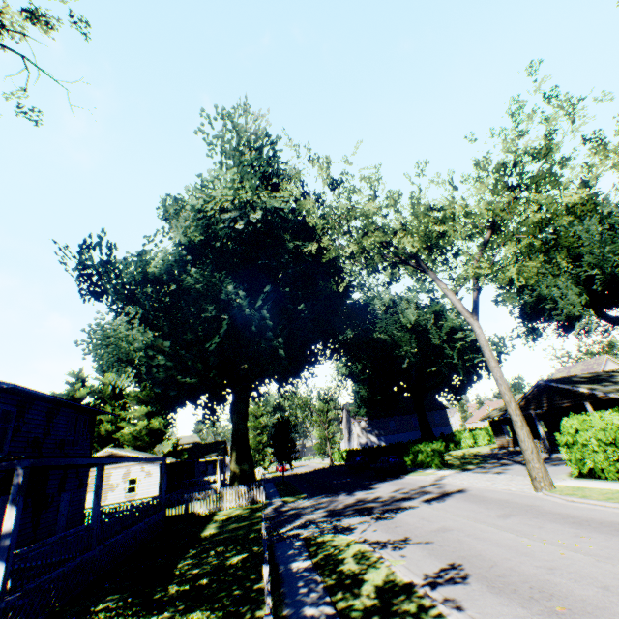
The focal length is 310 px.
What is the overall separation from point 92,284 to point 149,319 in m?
4.27

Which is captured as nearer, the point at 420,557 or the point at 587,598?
the point at 587,598

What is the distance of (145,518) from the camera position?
1806 centimetres

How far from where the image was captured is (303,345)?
2680cm

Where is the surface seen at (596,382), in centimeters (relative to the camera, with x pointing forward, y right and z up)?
(2342, 2170, -553)

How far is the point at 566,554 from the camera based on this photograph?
8.14 metres

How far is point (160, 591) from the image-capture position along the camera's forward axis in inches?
396

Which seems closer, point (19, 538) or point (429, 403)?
point (19, 538)

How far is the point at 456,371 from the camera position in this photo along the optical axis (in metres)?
52.5

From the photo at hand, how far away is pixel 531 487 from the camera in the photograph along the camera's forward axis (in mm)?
15719

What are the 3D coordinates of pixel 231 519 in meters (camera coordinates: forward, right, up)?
(20.53, -5.16, -13.95)

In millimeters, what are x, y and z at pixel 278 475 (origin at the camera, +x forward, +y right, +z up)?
(53656, -5449, -28756)

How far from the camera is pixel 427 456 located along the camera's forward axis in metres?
30.7

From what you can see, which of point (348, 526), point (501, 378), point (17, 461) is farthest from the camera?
point (501, 378)

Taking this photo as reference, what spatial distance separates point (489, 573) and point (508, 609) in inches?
71.2

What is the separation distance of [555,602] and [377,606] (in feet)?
11.7

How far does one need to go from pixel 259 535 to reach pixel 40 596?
862cm

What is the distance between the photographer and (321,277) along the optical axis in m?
34.9

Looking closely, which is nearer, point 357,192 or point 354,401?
point 357,192

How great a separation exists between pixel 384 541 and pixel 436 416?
211 feet

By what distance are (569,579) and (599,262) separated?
2785 centimetres

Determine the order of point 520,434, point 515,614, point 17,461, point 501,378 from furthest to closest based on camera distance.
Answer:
point 501,378 → point 520,434 → point 17,461 → point 515,614

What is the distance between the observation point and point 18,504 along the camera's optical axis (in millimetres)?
8641
